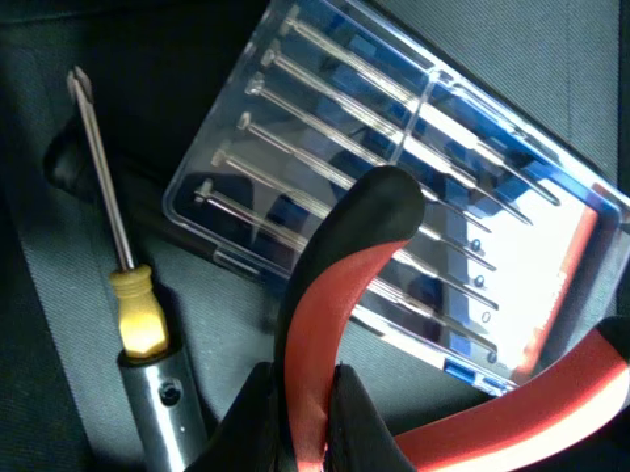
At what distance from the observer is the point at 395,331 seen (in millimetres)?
127

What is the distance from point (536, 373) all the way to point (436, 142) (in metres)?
0.086

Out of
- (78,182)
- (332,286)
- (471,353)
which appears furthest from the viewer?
(471,353)

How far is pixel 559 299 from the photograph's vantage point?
0.144 meters

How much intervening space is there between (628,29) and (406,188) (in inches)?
4.68

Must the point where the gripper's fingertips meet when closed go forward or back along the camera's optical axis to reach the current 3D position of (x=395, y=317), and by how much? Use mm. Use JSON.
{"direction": "forward", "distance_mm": 31}

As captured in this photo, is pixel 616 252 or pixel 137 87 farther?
pixel 616 252

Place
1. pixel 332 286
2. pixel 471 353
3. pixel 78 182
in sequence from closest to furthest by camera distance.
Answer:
pixel 332 286
pixel 78 182
pixel 471 353

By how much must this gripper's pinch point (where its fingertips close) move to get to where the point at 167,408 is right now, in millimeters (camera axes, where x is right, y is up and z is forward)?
(-38, -13, 20)

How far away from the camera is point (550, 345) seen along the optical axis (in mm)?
144

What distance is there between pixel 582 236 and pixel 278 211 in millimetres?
104

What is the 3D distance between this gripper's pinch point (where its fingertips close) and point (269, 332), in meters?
0.043

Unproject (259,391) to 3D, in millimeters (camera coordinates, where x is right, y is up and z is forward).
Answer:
(-10, -29, 78)

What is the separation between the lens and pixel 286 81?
106 mm

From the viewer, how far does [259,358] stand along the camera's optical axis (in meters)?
0.138

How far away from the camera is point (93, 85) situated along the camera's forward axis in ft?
0.369

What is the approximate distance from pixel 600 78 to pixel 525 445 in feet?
0.404

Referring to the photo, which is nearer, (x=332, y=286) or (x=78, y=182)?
(x=332, y=286)

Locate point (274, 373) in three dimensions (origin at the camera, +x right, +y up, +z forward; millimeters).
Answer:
(-8, -27, 85)

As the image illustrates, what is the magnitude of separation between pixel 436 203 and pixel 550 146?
4.0 centimetres

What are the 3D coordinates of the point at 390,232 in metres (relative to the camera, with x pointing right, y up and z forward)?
(0.013, 0.001, 0.073)

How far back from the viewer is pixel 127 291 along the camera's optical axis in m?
0.110

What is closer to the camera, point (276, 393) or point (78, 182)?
point (276, 393)

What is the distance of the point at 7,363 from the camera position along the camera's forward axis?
10.1 centimetres

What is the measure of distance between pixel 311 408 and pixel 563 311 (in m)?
0.105

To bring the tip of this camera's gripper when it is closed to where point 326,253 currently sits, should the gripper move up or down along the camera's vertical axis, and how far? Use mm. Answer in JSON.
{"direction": "up", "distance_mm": 31}

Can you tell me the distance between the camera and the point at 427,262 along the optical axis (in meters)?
0.127
